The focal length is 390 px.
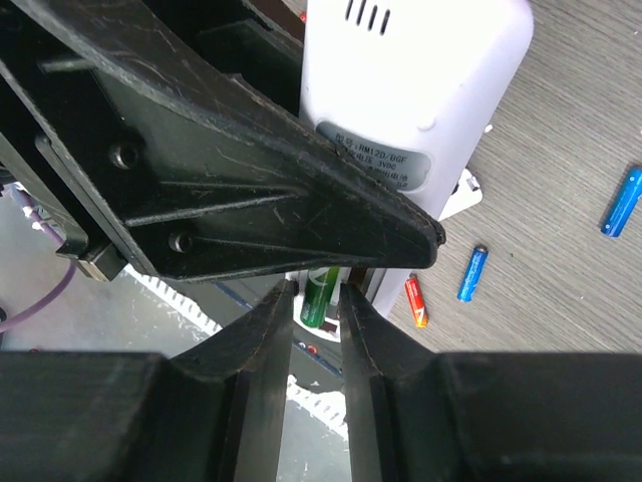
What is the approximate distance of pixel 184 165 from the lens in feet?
0.322

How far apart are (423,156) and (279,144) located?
3.2cm

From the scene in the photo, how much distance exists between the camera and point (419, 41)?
7.0cm

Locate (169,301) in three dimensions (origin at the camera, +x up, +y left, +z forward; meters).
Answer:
(-0.066, 0.166, 0.423)

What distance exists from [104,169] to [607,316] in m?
0.309

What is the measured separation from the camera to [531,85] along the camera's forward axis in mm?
231

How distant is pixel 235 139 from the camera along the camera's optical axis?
82 millimetres

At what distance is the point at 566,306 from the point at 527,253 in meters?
0.048

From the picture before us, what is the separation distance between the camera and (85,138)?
3.46 inches

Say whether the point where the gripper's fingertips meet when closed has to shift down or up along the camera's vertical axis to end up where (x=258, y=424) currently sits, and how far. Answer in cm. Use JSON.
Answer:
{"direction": "down", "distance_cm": 1.9}

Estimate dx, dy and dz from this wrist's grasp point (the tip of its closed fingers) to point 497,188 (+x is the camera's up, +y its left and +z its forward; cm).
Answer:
(5.3, -11.9, 11.1)

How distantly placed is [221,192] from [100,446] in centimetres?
7.5

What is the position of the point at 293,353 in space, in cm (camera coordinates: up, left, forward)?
(-11.1, 2.8, 38.4)

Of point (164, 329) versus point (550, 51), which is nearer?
point (550, 51)

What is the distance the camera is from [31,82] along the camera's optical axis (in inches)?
3.04

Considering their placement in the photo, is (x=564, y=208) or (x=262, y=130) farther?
(x=564, y=208)

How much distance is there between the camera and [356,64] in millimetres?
75

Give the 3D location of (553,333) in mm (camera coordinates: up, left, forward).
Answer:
(-68, -169, 284)

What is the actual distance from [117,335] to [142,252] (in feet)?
1.446

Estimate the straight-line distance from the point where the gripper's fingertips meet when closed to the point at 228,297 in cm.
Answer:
25.7

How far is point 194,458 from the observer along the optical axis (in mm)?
50

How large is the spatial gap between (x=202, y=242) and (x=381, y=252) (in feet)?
0.180

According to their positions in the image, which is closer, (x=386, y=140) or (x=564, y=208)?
(x=386, y=140)

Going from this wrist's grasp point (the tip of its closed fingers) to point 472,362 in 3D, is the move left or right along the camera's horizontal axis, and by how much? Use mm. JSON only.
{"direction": "right", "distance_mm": 16}

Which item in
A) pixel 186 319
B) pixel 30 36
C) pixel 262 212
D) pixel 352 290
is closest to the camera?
pixel 30 36

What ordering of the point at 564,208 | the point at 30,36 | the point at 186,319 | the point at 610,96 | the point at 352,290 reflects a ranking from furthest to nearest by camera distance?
1. the point at 186,319
2. the point at 564,208
3. the point at 610,96
4. the point at 352,290
5. the point at 30,36

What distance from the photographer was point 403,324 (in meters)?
0.330
